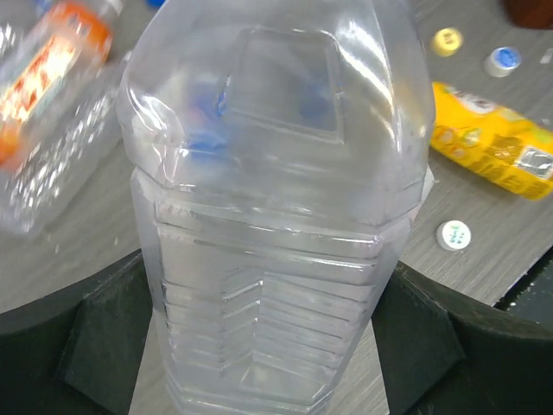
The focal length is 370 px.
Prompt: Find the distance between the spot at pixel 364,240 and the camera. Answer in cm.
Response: Roughly 9.6 centimeters.

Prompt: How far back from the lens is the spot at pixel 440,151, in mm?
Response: Roughly 389 millimeters.

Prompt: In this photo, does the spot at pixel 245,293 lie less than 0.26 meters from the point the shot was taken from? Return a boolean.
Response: True

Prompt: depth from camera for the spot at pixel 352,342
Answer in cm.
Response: Roughly 12.9 centimeters.

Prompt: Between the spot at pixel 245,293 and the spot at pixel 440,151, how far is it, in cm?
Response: Roughly 33.9 centimeters.

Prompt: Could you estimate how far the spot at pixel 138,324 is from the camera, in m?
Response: Roughly 0.124 meters.

